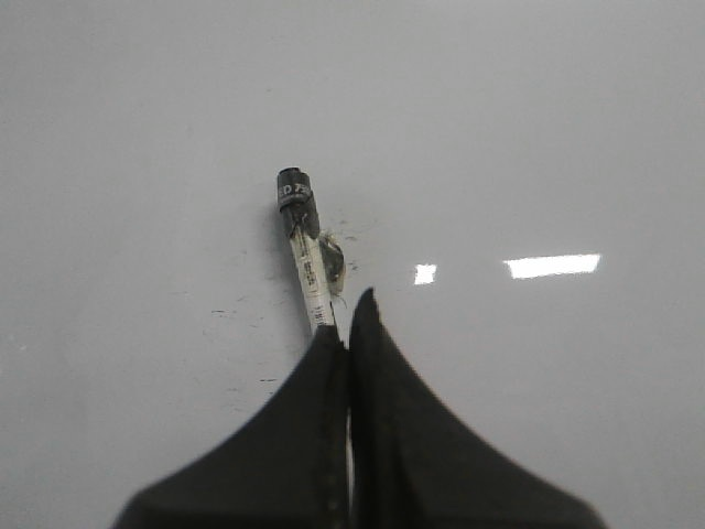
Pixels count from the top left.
How far does the whiteboard at (x=529, y=132) lie from the point of view of this shot?
A) 730 millimetres
B) 72 millimetres
C) 338 millimetres
D) 157 millimetres
C
I need to know which is nearer the camera, pixel (x=370, y=431) or pixel (x=10, y=175).
A) pixel (x=370, y=431)
B) pixel (x=10, y=175)
A
Compute the norm of the vector from the whiteboard at (x=529, y=132) to the white marker pen at (x=310, y=259).
A) 159 millimetres
B) 74 millimetres
A
what's the real distance pixel (x=329, y=209) to pixel (x=333, y=362)
A) 234 millimetres
B) 147 millimetres
A
How far is pixel (x=516, y=261) located from pixel (x=147, y=247)?
A) 1042 millimetres
B) 105 millimetres
C) 226 millimetres
D) 486 millimetres
C
